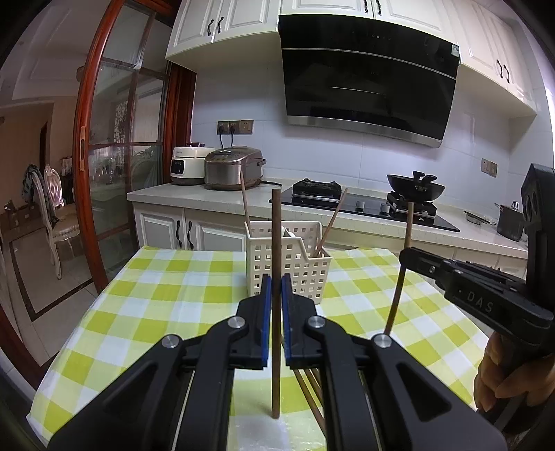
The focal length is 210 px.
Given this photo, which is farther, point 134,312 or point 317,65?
point 317,65

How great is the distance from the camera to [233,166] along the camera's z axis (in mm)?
953

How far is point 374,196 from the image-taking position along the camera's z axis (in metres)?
1.140

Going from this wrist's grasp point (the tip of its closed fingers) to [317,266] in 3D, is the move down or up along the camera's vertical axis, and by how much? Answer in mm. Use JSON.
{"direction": "down", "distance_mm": 31}

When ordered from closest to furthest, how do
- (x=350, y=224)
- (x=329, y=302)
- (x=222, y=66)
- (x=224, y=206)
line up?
(x=329, y=302)
(x=350, y=224)
(x=224, y=206)
(x=222, y=66)

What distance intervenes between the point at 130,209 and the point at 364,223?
4.275 ft

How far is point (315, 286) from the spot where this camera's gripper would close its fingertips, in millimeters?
268

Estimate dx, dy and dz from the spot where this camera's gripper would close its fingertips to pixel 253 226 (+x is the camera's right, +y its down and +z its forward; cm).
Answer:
(-4.3, -3.9, 26.3)

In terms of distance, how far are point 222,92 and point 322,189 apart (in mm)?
991

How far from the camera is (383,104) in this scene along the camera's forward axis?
0.849 metres

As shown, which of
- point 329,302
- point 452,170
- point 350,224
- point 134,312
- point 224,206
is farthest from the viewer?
point 452,170

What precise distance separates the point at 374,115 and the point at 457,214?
0.756 metres

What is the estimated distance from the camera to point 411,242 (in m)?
0.635

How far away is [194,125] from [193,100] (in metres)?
0.193

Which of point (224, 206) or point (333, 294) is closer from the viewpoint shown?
point (333, 294)

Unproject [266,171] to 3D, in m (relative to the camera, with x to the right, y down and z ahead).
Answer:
(-0.065, -0.353, 1.300)

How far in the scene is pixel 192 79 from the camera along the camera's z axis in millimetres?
1191

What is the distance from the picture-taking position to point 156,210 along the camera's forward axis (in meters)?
0.907

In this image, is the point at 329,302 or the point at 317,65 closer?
the point at 329,302

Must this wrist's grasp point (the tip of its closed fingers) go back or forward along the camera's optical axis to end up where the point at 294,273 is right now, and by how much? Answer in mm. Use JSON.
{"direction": "forward", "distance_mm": 235}

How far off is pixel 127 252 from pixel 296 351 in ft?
4.750

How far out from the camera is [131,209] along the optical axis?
1.136 metres

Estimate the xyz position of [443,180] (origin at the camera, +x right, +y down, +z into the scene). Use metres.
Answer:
(1.031, -0.298, 1.007)

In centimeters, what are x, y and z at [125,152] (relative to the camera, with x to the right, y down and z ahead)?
(-90.3, -45.1, 98.0)

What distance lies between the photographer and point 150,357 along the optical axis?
0.050m

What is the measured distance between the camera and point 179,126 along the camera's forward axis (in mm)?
1296

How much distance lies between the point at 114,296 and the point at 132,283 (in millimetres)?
57
